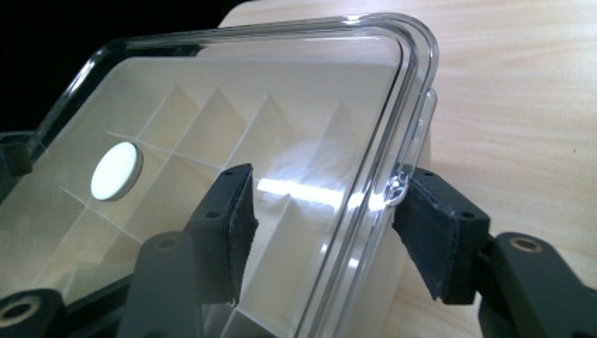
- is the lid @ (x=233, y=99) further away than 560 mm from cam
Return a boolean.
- False
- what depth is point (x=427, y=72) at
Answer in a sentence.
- The photo places point (x=427, y=72) at a depth of 110 mm.
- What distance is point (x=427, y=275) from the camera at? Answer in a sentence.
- The distance from the camera to point (x=427, y=275) comes out to 81 mm.
